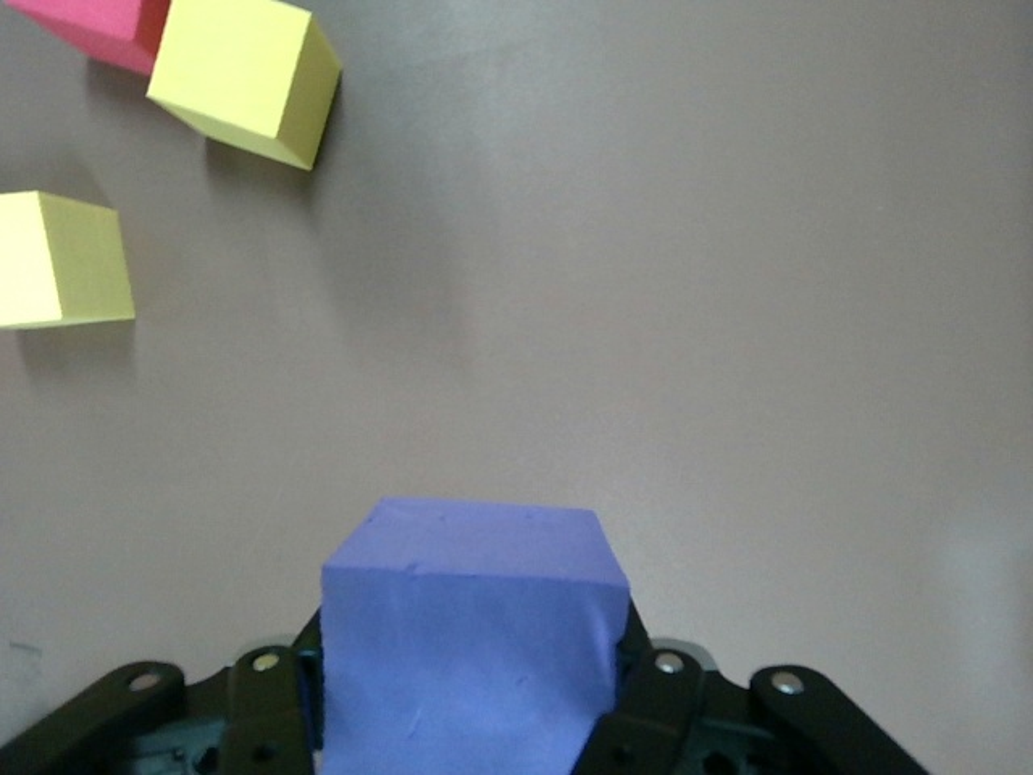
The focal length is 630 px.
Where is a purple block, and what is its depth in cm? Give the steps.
Location: (475, 617)
Edges: (323, 636), (620, 636)
Span in pixels = 620 - 323 = 297 px
True span ~ 5.7 cm
Distance = focal length * true span / span in pixels = 630 * 5.7 / 297 = 12.1 cm
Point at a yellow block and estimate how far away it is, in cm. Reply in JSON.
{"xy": [246, 68], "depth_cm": 29.1}
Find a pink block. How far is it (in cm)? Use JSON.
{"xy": [113, 31], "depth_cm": 28.8}
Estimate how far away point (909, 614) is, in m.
0.404
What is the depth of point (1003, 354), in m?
0.386
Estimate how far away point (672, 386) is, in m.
0.380
